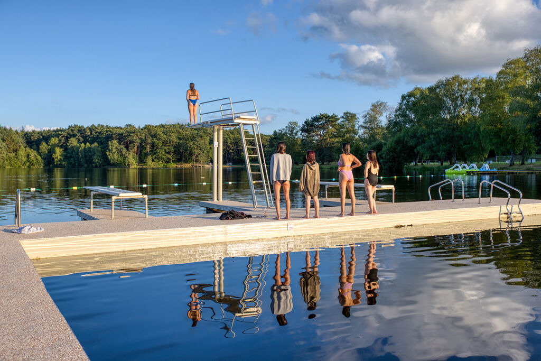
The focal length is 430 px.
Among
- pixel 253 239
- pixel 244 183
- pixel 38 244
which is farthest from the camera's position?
pixel 244 183

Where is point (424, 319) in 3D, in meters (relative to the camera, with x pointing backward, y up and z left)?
(-5.55, -1.81, -2.00)

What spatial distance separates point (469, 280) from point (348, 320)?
116 inches

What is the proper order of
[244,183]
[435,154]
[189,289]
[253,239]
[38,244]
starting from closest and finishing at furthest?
[189,289]
[38,244]
[253,239]
[244,183]
[435,154]

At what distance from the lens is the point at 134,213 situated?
1357 cm

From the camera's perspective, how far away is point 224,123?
50.8ft

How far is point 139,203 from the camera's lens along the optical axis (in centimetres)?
2470

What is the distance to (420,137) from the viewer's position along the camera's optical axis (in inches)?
2606

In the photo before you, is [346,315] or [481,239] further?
[481,239]

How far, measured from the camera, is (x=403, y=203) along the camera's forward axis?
1577cm

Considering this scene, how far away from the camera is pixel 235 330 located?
5180 mm

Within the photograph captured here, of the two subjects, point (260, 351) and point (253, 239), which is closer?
point (260, 351)

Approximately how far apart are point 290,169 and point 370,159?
8.44 feet

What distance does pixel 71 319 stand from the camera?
554cm

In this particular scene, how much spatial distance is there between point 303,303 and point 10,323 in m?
3.63

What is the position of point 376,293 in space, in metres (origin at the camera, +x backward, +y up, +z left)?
(-6.63, -1.75, -1.65)

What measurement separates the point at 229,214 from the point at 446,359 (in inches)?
306

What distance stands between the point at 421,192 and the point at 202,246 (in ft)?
71.7

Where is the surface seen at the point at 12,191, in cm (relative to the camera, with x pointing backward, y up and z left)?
(-3120, -77, 1889)

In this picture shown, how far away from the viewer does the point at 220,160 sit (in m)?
16.6

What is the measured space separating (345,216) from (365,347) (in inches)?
288

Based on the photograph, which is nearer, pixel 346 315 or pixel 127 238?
pixel 346 315

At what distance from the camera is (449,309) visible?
593cm
